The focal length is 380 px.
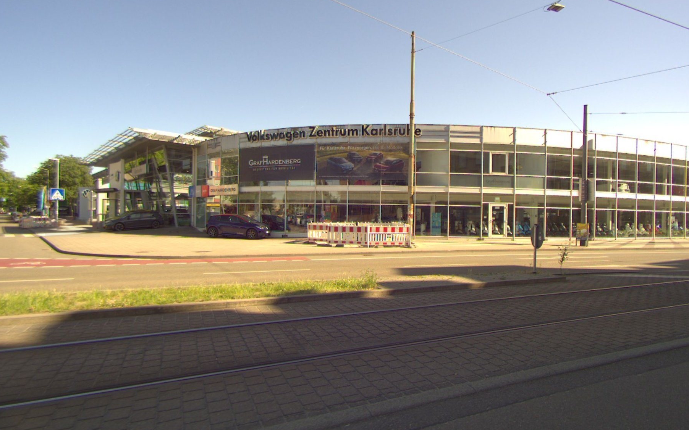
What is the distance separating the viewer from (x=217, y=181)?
33.4 m

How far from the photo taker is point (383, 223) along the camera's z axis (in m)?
18.9

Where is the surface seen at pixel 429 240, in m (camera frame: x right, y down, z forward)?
(4.60, 1.35, 20.25)

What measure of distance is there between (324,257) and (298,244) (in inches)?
174

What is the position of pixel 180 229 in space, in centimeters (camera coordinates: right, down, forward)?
(-1252, 105, 2900)

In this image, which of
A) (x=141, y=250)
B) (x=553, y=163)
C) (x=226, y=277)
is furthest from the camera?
(x=553, y=163)

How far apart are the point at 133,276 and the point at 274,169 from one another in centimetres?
1784

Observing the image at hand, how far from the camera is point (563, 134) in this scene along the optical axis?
82.2 ft

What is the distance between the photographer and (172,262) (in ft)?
38.3

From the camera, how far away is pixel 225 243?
18121 millimetres

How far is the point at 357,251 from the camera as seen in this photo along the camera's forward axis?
16.2 m

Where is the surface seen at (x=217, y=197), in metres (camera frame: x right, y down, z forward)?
(-11.19, -1.53, 33.38)

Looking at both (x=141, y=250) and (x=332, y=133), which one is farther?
(x=332, y=133)

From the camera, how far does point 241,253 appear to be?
49.8 feet

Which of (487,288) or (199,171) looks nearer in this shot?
(487,288)

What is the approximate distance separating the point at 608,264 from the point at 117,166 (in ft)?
133

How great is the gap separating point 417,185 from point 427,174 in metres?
1.69

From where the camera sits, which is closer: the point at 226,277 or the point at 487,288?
the point at 487,288

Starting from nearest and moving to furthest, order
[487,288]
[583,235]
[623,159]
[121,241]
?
[487,288]
[121,241]
[583,235]
[623,159]

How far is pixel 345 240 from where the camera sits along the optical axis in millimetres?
19687

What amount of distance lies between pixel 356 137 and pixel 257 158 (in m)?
7.28

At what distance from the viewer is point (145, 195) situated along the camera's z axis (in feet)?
125

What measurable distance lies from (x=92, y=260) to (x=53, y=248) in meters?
5.93
